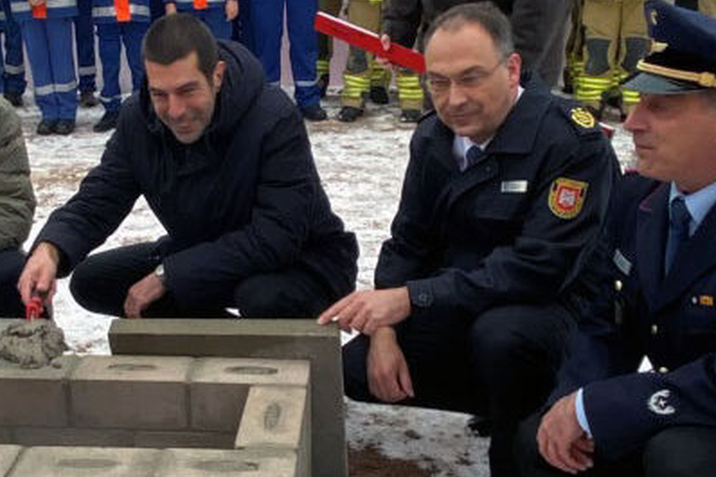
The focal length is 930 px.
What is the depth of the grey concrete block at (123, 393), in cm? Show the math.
Opposite edges: (69, 391), (188, 394)
True span ≈ 27.6 cm
Apparent span = √((188 − 69)² + (394 − 391)²) = 119 px
Depth = focal length × true span / apparent span = 930 × 27.6 / 119 = 215.7 cm
